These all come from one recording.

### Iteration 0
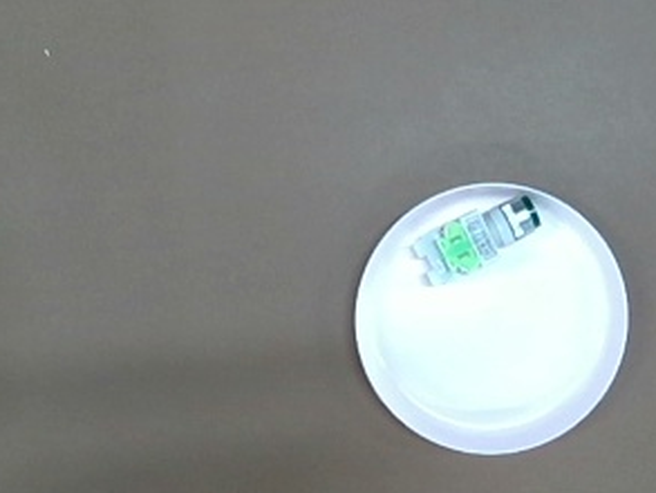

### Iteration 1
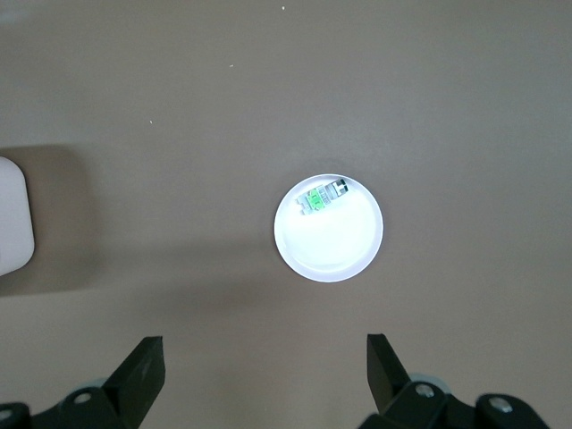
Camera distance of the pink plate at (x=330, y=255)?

604 mm

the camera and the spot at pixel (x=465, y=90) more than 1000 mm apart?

no

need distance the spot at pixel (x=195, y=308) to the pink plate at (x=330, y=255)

257 mm

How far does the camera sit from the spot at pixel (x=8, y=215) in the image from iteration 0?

616 mm

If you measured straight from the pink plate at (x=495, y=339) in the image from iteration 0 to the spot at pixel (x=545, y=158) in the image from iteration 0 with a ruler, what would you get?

129 mm

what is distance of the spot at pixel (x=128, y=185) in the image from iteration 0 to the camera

609 mm

